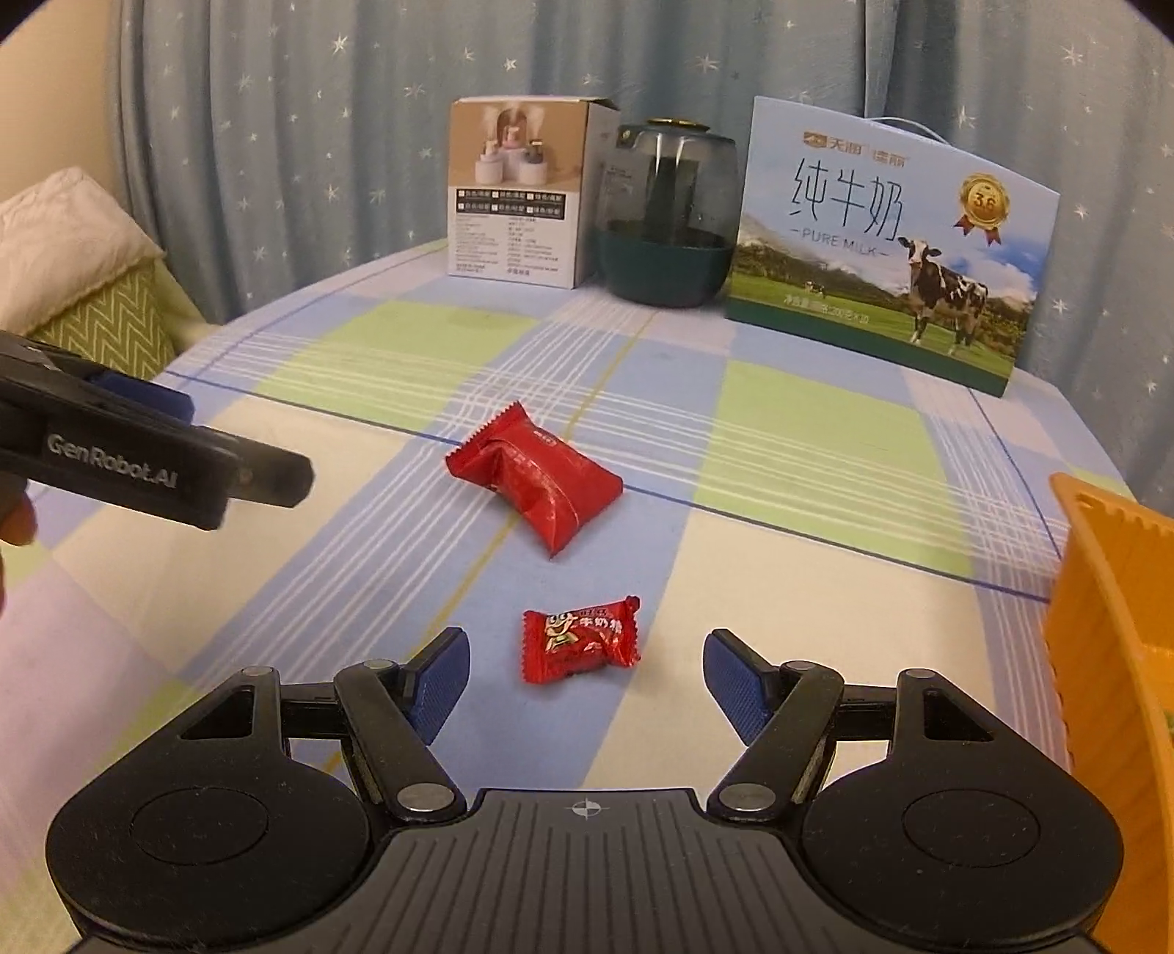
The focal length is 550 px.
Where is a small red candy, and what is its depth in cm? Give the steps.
Location: (577, 641)
Edges: (522, 649), (636, 632)
Span in pixels = √((636 - 522)² + (649 - 632)²) = 115 px
Physical span ≈ 3.7 cm
Distance from the camera = focal length × physical span / span in pixels = 550 × 3.7 / 115 = 17.7 cm
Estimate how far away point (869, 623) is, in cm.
19.6
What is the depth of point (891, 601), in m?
0.205
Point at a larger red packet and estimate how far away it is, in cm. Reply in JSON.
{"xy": [552, 485], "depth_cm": 22.0}
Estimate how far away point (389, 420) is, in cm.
29.2
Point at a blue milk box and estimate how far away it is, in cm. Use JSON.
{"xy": [899, 246], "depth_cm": 35.6}
